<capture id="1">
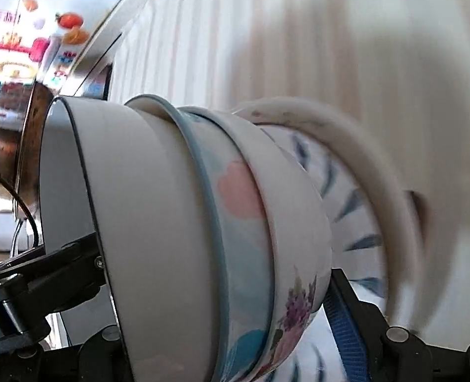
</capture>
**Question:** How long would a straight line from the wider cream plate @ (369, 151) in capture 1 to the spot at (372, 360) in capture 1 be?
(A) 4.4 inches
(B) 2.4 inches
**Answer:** (A) 4.4 inches

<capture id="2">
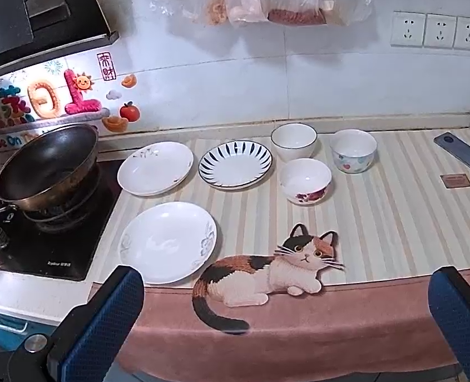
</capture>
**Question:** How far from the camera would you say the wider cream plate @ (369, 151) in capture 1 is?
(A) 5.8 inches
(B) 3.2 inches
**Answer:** (A) 5.8 inches

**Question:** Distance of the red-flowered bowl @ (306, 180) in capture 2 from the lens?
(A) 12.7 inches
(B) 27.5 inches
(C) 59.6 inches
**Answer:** (B) 27.5 inches

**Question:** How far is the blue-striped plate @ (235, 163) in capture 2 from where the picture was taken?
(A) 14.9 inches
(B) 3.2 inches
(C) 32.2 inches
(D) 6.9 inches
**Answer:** (C) 32.2 inches

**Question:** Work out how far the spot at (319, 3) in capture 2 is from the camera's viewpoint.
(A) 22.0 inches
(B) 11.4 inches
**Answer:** (A) 22.0 inches

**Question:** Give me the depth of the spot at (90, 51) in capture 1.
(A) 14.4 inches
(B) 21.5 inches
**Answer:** (B) 21.5 inches

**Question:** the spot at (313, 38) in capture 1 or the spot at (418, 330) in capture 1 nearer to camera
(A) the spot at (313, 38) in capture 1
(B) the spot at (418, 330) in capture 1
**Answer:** (B) the spot at (418, 330) in capture 1

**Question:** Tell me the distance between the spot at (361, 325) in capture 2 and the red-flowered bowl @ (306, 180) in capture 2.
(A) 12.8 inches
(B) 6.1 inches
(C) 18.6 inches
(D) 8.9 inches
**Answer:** (A) 12.8 inches

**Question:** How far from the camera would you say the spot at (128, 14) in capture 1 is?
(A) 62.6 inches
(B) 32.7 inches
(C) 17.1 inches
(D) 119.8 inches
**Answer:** (C) 17.1 inches

